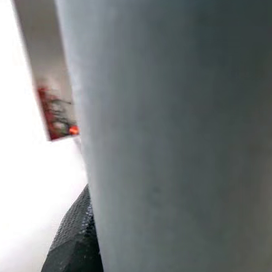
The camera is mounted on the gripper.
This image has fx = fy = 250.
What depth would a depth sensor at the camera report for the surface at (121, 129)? The camera's distance to the surface at (121, 129) comes out to 1.9 inches.
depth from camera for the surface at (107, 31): In this image, the depth of the surface at (107, 31) is roughly 1.8 inches.
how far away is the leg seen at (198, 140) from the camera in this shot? The depth of the leg seen at (198, 140) is 1.8 inches.
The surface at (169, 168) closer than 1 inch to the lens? no
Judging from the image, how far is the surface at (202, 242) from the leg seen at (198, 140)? The segment joining the surface at (202, 242) and the leg seen at (198, 140) has a length of 1.0 inches.
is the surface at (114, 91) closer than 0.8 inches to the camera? no
